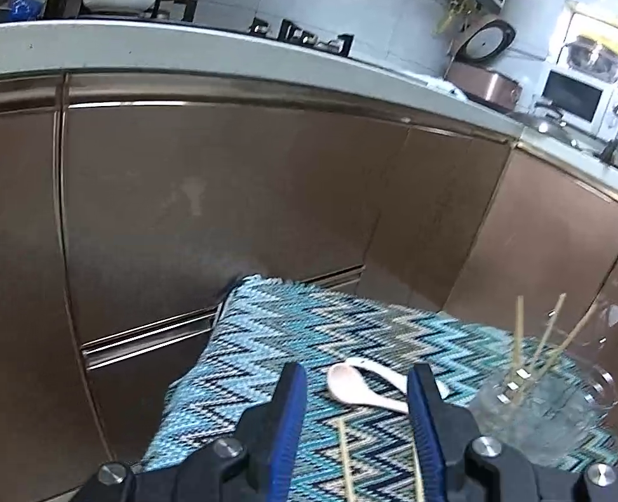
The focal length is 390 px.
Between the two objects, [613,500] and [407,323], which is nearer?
[613,500]

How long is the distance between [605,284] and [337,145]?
0.91m

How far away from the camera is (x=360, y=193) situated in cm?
67.3

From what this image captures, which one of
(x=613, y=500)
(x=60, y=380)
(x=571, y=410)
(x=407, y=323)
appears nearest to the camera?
(x=613, y=500)

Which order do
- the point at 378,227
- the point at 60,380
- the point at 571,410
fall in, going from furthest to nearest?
1. the point at 378,227
2. the point at 60,380
3. the point at 571,410

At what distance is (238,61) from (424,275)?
83.6 centimetres

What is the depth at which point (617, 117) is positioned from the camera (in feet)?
3.20

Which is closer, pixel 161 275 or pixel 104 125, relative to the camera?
pixel 104 125

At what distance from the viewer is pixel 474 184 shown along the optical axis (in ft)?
3.25

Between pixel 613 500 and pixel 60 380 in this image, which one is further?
pixel 60 380

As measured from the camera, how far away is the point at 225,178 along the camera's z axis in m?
0.47

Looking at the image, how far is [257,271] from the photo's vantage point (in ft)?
1.98

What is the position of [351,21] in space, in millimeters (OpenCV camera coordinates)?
(117, -752, 1114)

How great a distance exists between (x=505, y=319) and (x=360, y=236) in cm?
73.6

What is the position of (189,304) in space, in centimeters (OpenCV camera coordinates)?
(-17.2, 7.4, 53.7)

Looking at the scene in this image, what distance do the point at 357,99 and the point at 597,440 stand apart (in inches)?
24.45

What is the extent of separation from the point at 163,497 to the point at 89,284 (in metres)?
0.41

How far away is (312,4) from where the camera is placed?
0.99 m

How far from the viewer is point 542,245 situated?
1036 mm

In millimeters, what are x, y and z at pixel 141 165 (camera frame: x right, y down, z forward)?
(-181, -92, 387)

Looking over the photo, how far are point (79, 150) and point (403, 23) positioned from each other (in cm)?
131.8

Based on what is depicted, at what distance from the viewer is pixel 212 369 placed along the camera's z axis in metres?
0.42

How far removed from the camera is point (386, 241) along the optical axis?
82.4 cm
